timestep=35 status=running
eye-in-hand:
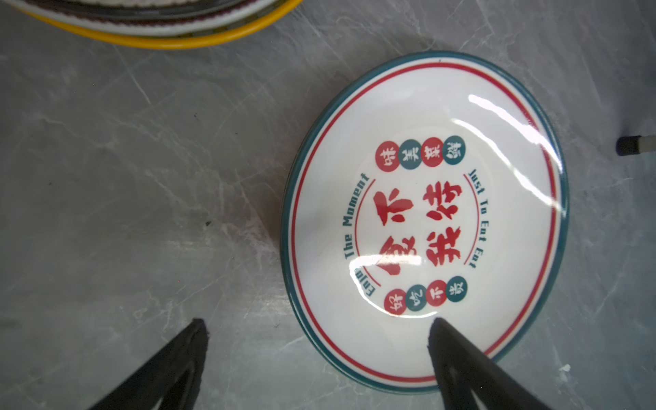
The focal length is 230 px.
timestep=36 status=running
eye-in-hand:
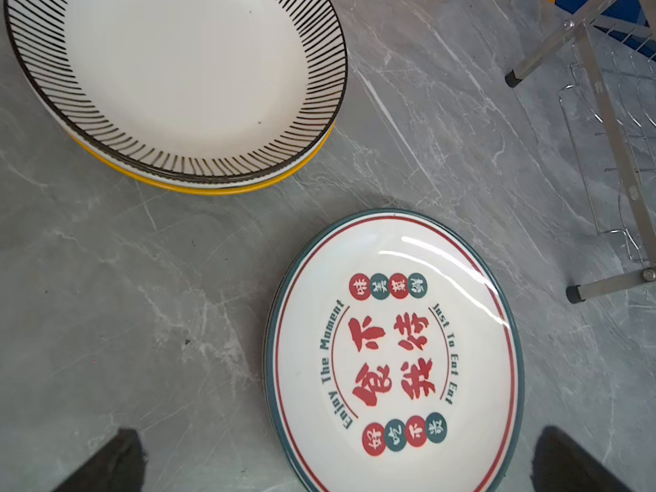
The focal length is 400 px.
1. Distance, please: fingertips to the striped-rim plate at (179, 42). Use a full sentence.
From the fingertips, the distance to the striped-rim plate at (179, 42) comes to 276 millimeters.
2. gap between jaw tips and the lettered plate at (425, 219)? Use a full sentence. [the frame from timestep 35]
Measured at the fingertips, my distance to the lettered plate at (425, 219) is 102 millimeters.
